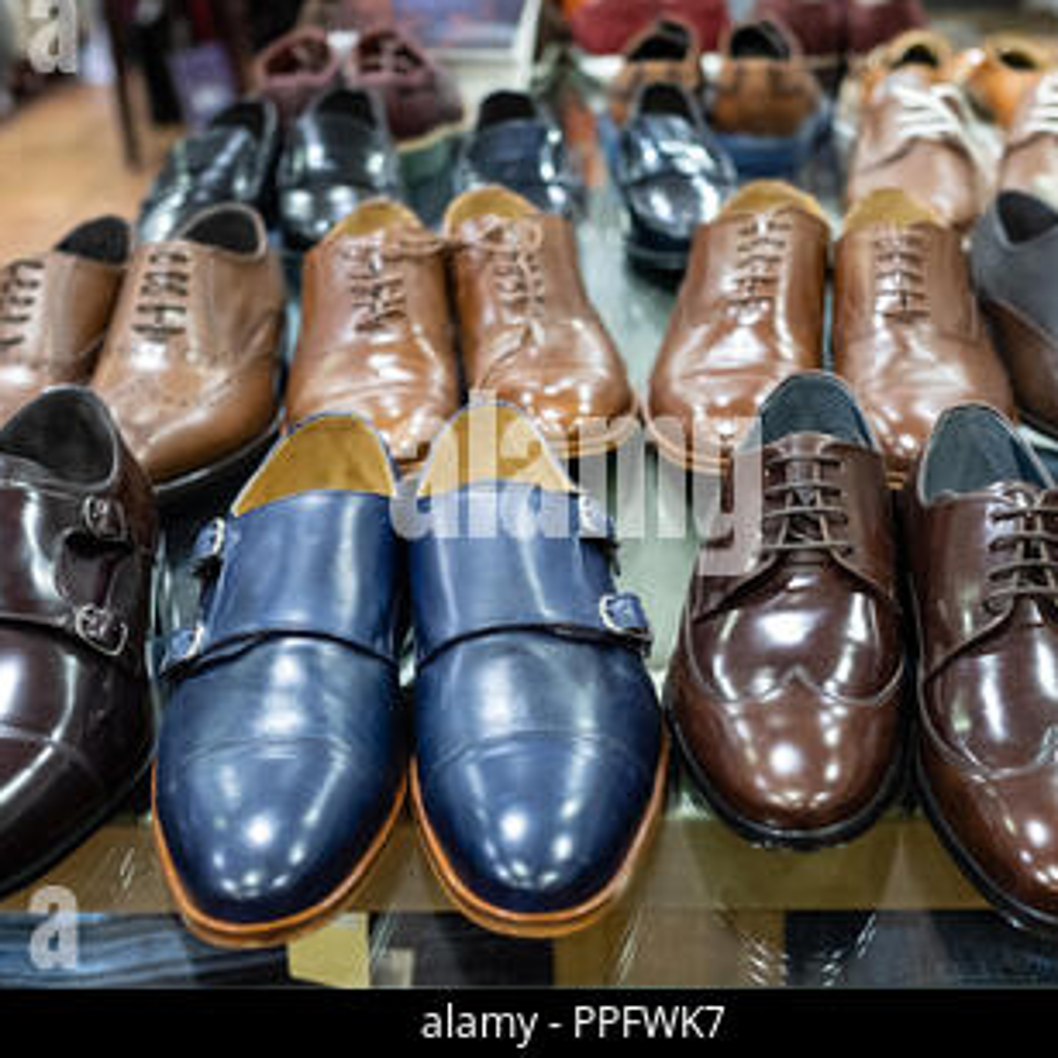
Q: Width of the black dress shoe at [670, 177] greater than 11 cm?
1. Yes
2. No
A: 2
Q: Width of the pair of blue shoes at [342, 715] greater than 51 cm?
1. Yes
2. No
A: 2
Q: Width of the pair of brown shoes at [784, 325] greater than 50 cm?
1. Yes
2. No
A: 2
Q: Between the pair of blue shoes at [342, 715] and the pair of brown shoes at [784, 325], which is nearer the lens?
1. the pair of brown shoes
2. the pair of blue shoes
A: 2
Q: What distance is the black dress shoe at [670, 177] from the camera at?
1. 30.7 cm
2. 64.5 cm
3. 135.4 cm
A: 3
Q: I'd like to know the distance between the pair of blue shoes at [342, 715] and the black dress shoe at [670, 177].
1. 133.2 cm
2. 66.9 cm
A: 2
